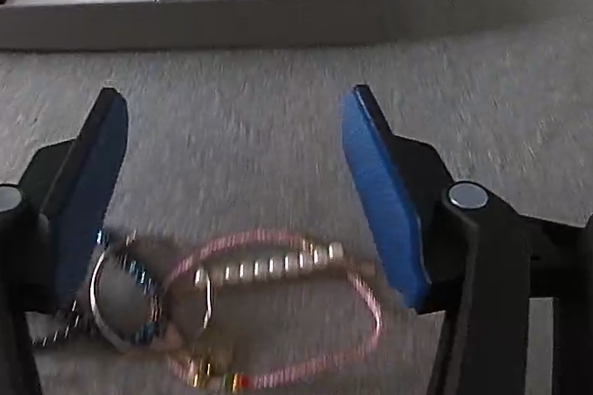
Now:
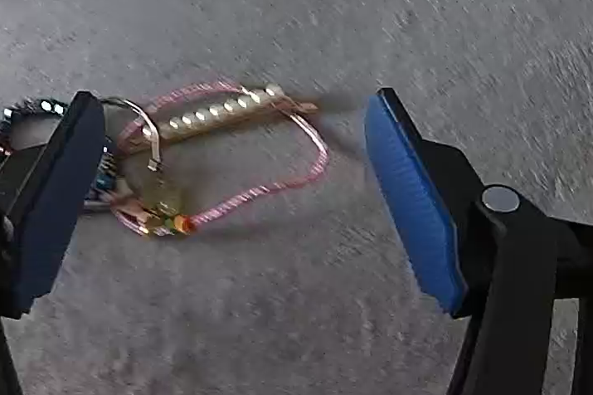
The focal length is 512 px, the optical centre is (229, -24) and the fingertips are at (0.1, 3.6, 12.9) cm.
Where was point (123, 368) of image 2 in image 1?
out of view
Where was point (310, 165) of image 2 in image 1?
[365, 332]
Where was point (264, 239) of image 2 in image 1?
out of view
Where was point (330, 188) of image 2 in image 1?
[381, 355]
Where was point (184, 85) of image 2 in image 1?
[238, 230]
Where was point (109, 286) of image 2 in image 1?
out of view
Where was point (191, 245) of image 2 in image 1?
out of view
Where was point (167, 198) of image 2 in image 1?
[218, 349]
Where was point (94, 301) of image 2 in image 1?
out of view
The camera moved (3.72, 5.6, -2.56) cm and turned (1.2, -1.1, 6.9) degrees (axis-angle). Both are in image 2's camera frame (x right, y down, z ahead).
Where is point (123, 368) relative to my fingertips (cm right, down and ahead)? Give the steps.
Same point in image 1: out of view, so can't triangulate
Depth ≈ 12.4 cm
Right of the camera ≈ -3.4 cm
Down from the camera ≈ 12.4 cm
Offset = (right, down, depth) - fingertips = (-3.4, 12.4, 12.4) - (0.1, 3.6, 12.9) = (-3.5, 8.8, -0.5) cm
If I closed now, would that point be between the fingertips? no
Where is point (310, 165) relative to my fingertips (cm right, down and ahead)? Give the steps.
Same point in image 1: (365, 332)
Lens distortion: too large to triangulate
Depth ≈ 16.8 cm
Right of the camera ≈ 2.8 cm
Down from the camera ≈ 6.6 cm
Offset = (right, down, depth) - fingertips = (2.8, 6.6, 16.8) - (0.1, 3.6, 12.9) = (2.7, 3.0, 3.9) cm
If I closed now, would that point be between the fingertips? no
